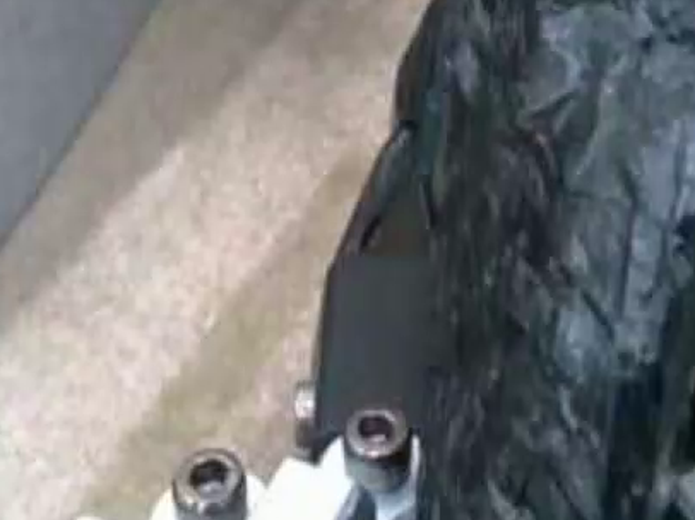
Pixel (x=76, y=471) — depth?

The estimated depth of pixel (x=76, y=471) from the camera is 44.1 cm.

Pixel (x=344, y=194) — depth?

The estimated depth of pixel (x=344, y=194) from the camera is 56.7 cm.

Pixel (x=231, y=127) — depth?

The estimated depth of pixel (x=231, y=127) from the camera is 62.0 cm.

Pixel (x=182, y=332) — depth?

The estimated depth of pixel (x=182, y=332) from the camera is 49.6 cm.

